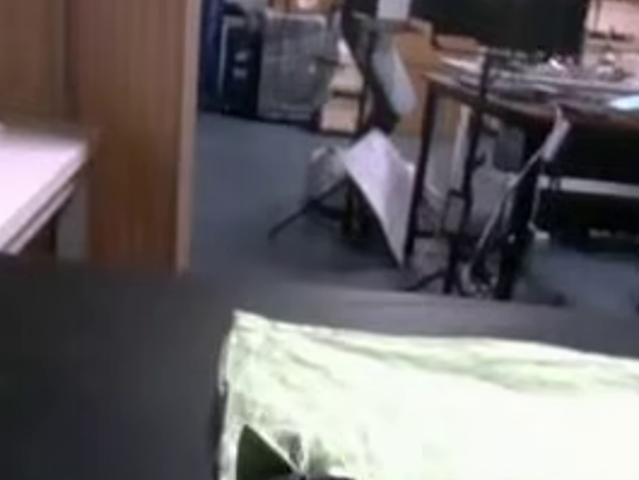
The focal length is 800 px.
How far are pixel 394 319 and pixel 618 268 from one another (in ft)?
10.872

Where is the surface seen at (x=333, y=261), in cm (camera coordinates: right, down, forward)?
(5.4, 9.2, 321.1)

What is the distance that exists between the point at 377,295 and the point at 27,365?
25.1cm

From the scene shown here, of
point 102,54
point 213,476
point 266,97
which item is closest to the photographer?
point 213,476

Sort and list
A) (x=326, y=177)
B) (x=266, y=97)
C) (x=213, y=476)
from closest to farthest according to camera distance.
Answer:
(x=213, y=476)
(x=326, y=177)
(x=266, y=97)

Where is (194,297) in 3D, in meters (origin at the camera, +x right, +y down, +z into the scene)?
(-0.083, 0.038, 0.517)

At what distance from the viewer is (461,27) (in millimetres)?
2222

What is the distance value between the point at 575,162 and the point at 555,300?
1.168 meters

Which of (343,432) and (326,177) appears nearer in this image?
(343,432)

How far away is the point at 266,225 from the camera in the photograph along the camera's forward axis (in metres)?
3.602

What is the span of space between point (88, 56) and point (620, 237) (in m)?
3.415

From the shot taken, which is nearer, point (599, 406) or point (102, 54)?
point (599, 406)

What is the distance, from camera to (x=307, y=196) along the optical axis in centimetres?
408.7

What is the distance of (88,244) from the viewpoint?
3.786ft

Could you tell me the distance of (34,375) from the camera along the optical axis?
1.303ft

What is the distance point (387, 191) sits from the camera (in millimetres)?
3385

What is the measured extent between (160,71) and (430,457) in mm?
752

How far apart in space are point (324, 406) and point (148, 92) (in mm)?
730

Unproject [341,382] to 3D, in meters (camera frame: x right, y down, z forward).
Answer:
(0.011, 0.076, 0.418)

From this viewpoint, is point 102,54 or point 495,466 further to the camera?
point 102,54

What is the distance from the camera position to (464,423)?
15.30 inches

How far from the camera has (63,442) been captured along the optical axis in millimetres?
344

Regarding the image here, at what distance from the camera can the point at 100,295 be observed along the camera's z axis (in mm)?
503
